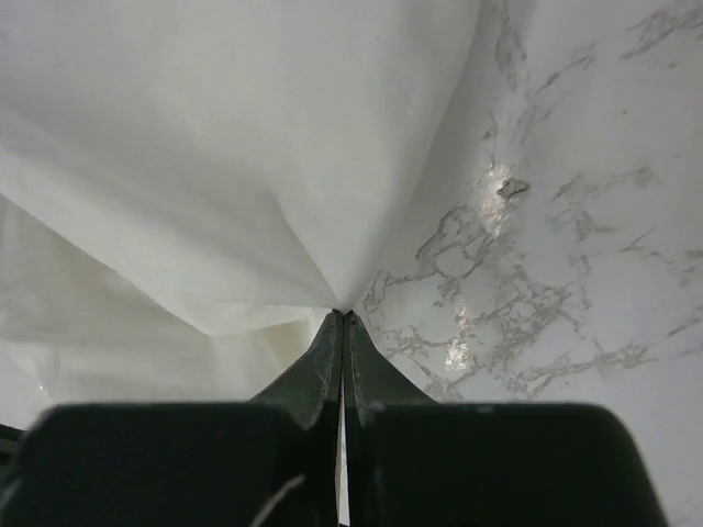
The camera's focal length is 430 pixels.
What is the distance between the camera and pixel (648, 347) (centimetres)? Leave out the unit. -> 19.6
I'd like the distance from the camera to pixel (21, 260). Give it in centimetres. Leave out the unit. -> 25.2
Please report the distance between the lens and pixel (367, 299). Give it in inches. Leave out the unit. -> 8.6
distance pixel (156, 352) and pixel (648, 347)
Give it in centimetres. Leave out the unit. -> 25.9
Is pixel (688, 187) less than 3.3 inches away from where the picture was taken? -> no
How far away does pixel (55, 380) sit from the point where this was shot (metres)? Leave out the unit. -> 0.274
